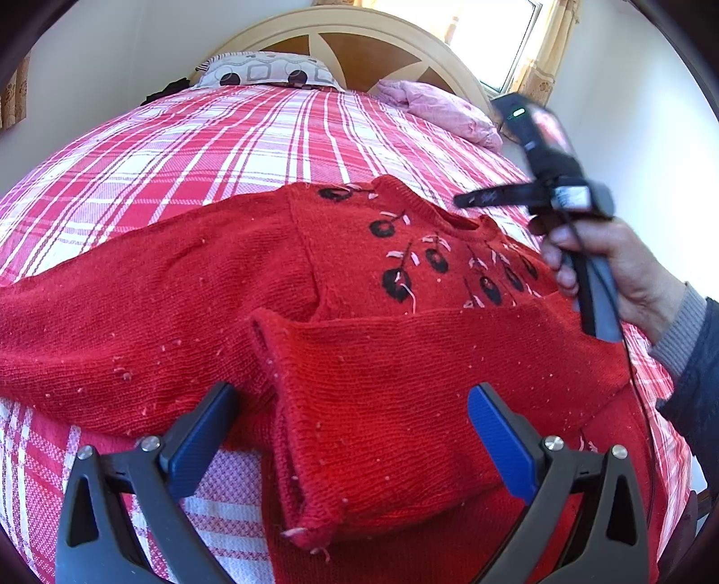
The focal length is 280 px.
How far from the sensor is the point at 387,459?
0.284 ft

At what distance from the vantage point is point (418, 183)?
1.094 feet

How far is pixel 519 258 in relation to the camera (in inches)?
10.02

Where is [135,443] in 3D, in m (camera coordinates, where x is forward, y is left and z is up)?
(0.076, 0.089, -0.056)

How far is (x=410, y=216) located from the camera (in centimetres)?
23.9

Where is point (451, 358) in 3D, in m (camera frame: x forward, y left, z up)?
(0.143, -0.055, -0.028)

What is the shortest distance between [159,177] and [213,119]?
11.07 inches

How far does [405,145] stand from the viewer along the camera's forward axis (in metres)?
0.488

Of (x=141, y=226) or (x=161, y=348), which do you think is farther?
(x=141, y=226)

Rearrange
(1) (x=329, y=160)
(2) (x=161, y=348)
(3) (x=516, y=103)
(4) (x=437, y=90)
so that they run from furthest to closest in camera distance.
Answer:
(4) (x=437, y=90), (1) (x=329, y=160), (3) (x=516, y=103), (2) (x=161, y=348)

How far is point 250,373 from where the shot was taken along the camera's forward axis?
0.110 metres

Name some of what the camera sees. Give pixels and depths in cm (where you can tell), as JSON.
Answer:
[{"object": "pink pillow", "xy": [441, 107], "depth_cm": 89.7}, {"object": "patterned pillow", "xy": [265, 72]}, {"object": "red knit sweater", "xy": [188, 296], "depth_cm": 12.7}, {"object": "curved wooden headboard", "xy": [359, 40]}]

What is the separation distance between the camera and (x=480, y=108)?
122.1 cm

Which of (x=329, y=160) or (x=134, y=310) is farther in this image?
(x=329, y=160)

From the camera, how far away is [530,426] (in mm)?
73

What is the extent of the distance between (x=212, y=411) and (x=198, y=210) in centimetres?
15.8

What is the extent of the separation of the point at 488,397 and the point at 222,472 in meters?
0.107

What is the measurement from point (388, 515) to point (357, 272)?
134mm
